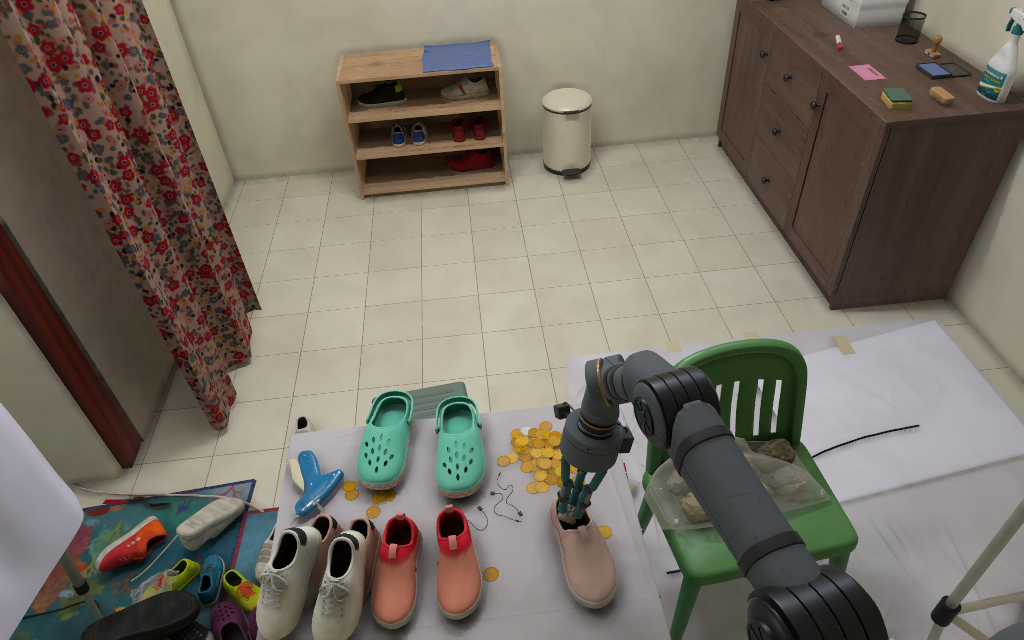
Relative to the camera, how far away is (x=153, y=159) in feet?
6.819

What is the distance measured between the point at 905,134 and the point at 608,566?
1.816 m

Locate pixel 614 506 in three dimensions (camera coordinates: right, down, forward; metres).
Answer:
(0.203, 0.369, 1.381)

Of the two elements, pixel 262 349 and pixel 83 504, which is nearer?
pixel 83 504

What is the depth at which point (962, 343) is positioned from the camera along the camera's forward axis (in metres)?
2.570

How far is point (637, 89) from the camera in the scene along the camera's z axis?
363.0cm

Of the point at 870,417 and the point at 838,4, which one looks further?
the point at 838,4

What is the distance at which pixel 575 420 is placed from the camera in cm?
116.8

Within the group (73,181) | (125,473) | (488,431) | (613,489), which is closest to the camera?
(613,489)

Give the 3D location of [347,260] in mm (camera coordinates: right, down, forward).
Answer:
(-743, -269, 3149)

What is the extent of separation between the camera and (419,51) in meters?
3.337

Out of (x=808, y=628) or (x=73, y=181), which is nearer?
(x=808, y=628)

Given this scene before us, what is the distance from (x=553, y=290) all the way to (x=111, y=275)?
161.7cm

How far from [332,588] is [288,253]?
2305 millimetres

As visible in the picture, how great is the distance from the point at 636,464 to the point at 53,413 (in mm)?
1778

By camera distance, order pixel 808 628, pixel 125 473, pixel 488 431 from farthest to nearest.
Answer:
pixel 125 473
pixel 488 431
pixel 808 628

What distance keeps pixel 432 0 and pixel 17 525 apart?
271.4 centimetres

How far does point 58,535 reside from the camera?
4.980 ft

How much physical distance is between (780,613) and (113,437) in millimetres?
2193

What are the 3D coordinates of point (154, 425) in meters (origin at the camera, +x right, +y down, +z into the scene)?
(-1.264, 0.373, 2.465)

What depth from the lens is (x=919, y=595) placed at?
1.871 m

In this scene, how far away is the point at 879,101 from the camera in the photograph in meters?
2.310

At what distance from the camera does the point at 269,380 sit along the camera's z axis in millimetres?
2604
